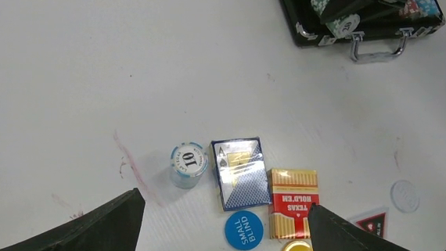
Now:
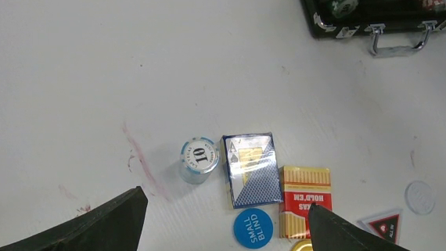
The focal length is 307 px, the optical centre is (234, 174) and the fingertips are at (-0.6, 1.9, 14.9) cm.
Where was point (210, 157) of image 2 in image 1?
[199, 161]
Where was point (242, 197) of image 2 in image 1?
[231, 200]
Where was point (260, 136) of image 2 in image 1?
[247, 141]
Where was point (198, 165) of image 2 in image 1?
[187, 169]
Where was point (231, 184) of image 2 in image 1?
[220, 188]
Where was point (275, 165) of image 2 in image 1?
[263, 168]
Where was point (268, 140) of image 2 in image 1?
[256, 144]
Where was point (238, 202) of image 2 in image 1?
[228, 204]
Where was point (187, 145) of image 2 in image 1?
[176, 150]
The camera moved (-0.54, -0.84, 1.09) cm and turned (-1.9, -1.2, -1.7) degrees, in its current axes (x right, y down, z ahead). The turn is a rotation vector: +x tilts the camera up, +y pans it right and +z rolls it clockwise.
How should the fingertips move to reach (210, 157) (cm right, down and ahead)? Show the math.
Match in image 1: (199, 161)
Lens distortion: small
With the camera's turn undone = (199, 161) rotated by (1.9, 1.2, 1.7) degrees = (206, 150)
Shift in y = 150 - 157 = -7 px, too small to triangulate
Depth ~ 32.1 cm
Right of the camera = (x - centre x) * depth / focal length = (210 - 234) * 32.1 / 307 = -2.5 cm
Down from the camera = (y - centre y) * depth / focal length = (157 - 174) * 32.1 / 307 = -1.8 cm
From the fingertips = (right, down, depth) - fingertips = (-2.5, -1.8, 32.1) - (-0.6, 1.9, 14.9) = (-1.9, -3.7, 17.2) cm
Between the fingers? no
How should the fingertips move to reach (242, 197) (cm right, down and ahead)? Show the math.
Match in image 1: (231, 200)
Lens distortion: small
With the camera's turn undone = (231, 200) rotated by (1.9, 1.2, 1.7) degrees = (237, 190)
Shift in y = 190 - 197 = -7 px, too small to triangulate
Depth ~ 36.7 cm
Right of the camera = (x - centre x) * depth / focal length = (242 - 234) * 36.7 / 307 = 1.0 cm
Down from the camera = (y - centre y) * depth / focal length = (197 - 174) * 36.7 / 307 = 2.7 cm
From the fingertips = (right, down, depth) - fingertips = (1.0, 2.7, 36.7) - (-0.6, 1.9, 14.9) = (1.6, 0.8, 21.8) cm
Between the fingers? no
